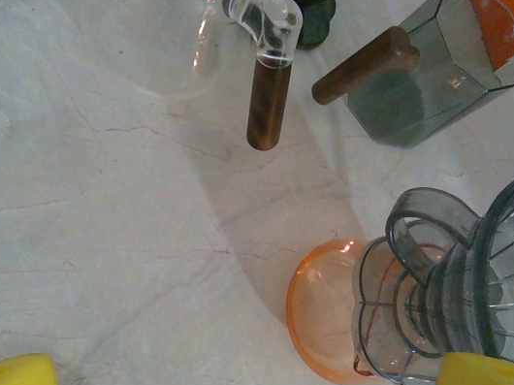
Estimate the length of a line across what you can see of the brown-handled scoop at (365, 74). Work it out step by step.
Real size ≈ 7.4 cm
Opposite edges: (325, 104), (409, 42)
Size in the image = √((409 - 325)² + (104 - 42)²) = 104 px
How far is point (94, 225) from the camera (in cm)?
23.8
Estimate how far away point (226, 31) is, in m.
0.298
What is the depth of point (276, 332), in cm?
26.7
